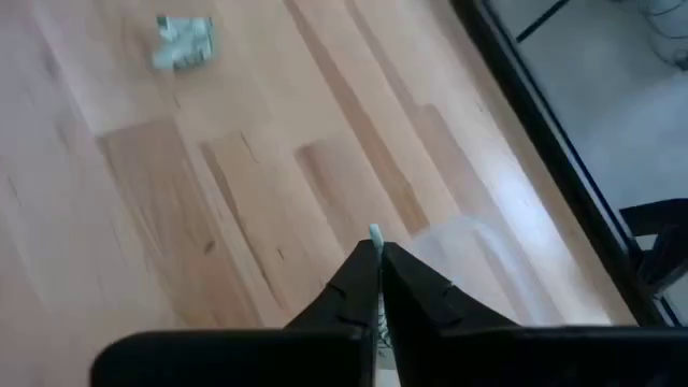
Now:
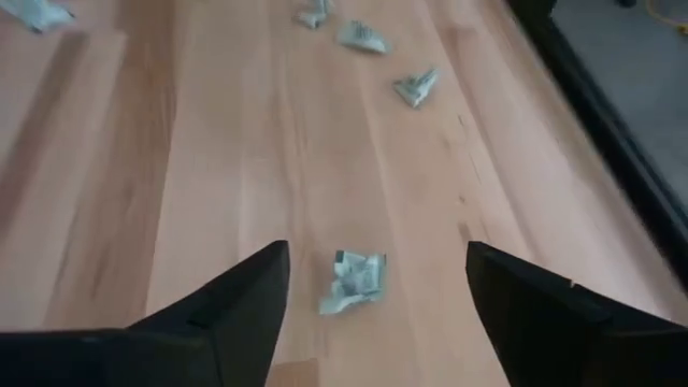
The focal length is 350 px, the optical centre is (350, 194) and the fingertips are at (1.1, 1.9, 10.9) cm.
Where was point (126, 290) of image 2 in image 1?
out of view
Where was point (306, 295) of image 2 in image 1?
[138, 58]
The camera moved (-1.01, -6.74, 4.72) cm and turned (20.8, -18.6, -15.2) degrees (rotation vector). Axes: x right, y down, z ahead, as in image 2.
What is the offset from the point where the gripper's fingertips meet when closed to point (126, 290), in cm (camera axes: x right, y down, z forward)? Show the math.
In image 1: out of view, so can't triangulate
Depth ~ 17.3 cm
Right of the camera = (x - centre x) * depth / focal length = (126 - 350) * 17.3 / 350 = -11.1 cm
Down from the camera = (y - centre y) * depth / focal length = (290 - 194) * 17.3 / 350 = 4.7 cm
From the fingertips = (right, down, depth) - fingertips = (-11.1, 4.7, 17.3) - (1.1, 1.9, 10.9) = (-12.2, 2.8, 6.4) cm
Would the fingertips close on that exact spot? no
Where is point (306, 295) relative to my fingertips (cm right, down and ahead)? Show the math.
In image 1: (138, 58)
Lens distortion: small
Corrected for the turn = (138, 58) rotated by (-20.8, 18.6, 15.2) degrees = (300, 171)
Shift in y = 171 - 295 = -124 px
Pixels from centre = 171 - 194 = -23 px
Depth = (focal length * move down - pixels from centre * move ahead) / shift = (350 * (-6.74) - (-23) * 4.72) / (-124) = (-2359 - (-108.56)) / (-124) = -2250.44 / (-124) = 18.1 cm
Right of the camera = (x - centre x) * depth / focal length = (306 - 350) * 18.1 / 350 = -2.3 cm
Down from the camera = (y - centre y) * depth / focal length = (295 - 194) * 18.1 / 350 = 5.2 cm
From the fingertips = (right, down, depth) - fingertips = (-2.3, 5.2, 18.1) - (1.1, 1.9, 10.9) = (-3.4, 3.3, 7.2) cm
Would the fingertips close on that exact spot? no
